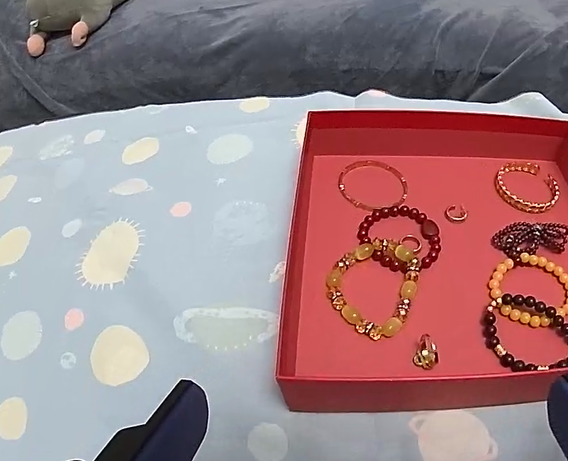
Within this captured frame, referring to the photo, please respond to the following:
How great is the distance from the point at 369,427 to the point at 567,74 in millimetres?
871

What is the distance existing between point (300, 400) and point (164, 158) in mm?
292

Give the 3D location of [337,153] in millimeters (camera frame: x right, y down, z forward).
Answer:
(48, -71, 392)

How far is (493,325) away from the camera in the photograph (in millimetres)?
252

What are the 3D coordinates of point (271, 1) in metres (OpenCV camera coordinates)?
(-0.047, -0.504, 0.872)

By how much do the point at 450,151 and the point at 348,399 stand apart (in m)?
0.254

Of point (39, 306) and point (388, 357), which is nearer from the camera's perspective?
point (388, 357)

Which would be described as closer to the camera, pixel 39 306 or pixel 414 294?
pixel 414 294

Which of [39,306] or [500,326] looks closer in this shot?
[500,326]

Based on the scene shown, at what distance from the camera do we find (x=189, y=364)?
272 millimetres

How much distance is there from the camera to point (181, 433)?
0.097 meters

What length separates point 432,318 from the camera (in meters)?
0.271

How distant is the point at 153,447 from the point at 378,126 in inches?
13.17

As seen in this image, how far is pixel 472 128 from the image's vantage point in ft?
1.160

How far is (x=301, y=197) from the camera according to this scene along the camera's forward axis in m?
0.313

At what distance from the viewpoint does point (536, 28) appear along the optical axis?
2.416 feet

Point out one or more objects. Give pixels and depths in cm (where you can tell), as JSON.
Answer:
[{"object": "orange bead bracelet", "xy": [533, 288]}, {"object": "table", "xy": [40, 290], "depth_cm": 33.3}, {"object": "small ring", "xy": [457, 214]}, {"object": "chunky amber bracelet", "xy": [374, 299]}, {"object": "bunched purple bead strand", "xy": [531, 237]}, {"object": "gold ring", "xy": [425, 352]}]

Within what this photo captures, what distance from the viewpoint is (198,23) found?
85.8 cm
